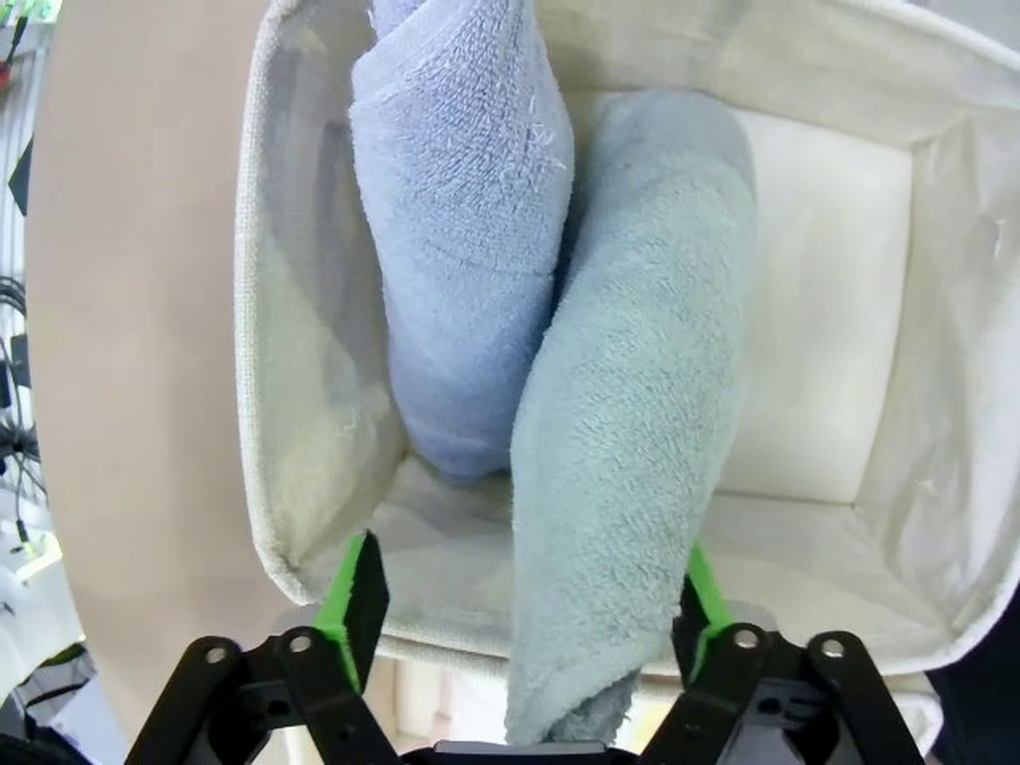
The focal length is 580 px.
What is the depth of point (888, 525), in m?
0.244
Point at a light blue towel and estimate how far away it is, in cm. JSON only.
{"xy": [462, 134], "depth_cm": 13.7}
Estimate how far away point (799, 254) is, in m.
0.258
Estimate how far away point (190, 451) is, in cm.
34.6
